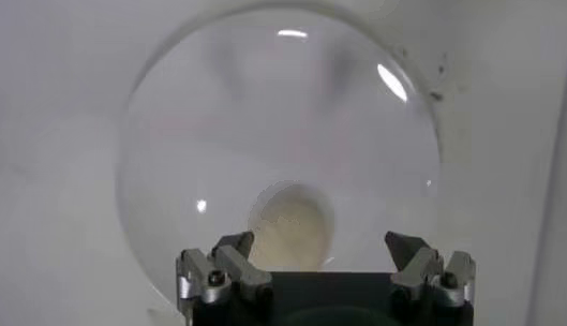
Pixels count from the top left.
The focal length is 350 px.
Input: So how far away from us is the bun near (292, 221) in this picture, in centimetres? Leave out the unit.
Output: 36.0
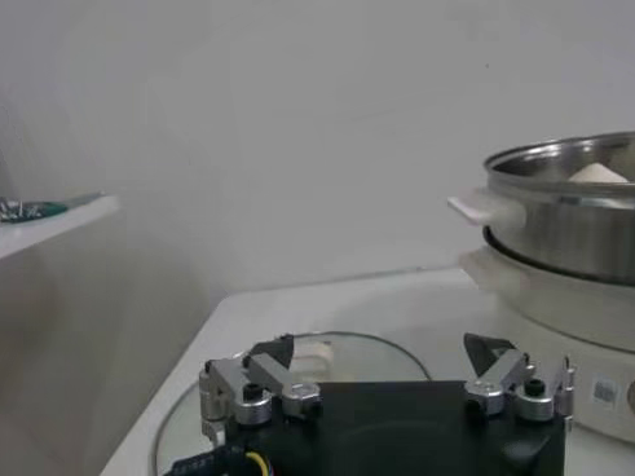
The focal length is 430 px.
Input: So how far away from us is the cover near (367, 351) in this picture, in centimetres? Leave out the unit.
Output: 52.0
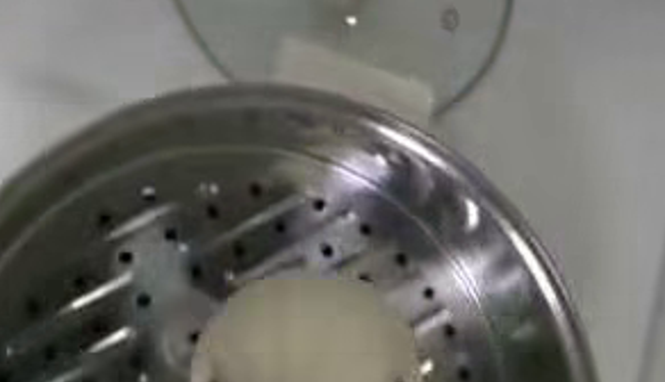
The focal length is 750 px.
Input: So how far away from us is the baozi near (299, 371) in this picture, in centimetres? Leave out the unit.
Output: 23.7
